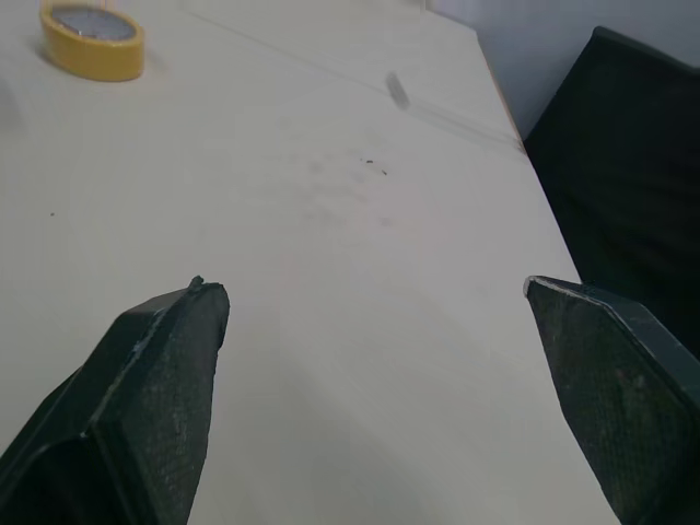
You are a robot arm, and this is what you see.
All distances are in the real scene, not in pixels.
Prompt: What's the distance between pixel (348, 397) and pixel (555, 319)? Don't use digits.
Response: Seven centimetres.

Prompt: What's the distance between pixel (158, 331) and pixel (88, 92)? Don't use digits.
Response: Twenty-one centimetres.

Prompt: What's the distance between pixel (429, 117) and pixel (581, 413)? Don't use digits.
Response: Thirty-two centimetres.

Prompt: Which one is deeper in the image, pixel (158, 331) or pixel (429, 117)?
Response: Pixel (429, 117).

